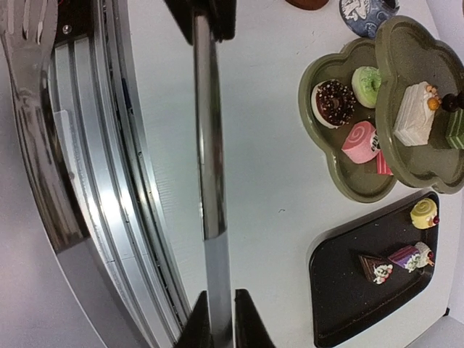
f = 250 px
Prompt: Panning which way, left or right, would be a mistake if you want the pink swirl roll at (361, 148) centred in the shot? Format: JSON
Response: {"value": "left"}

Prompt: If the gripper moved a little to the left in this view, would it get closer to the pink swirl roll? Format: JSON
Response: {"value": "no"}

